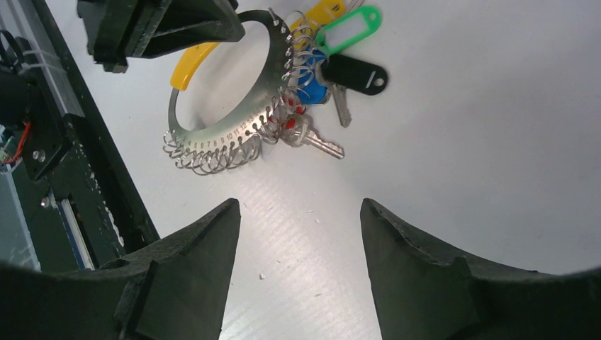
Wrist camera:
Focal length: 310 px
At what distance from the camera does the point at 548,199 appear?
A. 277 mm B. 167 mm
B.
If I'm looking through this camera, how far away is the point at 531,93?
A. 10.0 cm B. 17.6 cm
B.
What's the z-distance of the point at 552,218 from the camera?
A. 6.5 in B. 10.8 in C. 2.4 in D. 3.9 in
A.
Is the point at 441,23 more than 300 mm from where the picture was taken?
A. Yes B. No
B.
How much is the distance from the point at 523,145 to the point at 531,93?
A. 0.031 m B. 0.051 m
A.
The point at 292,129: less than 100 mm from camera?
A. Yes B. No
B.
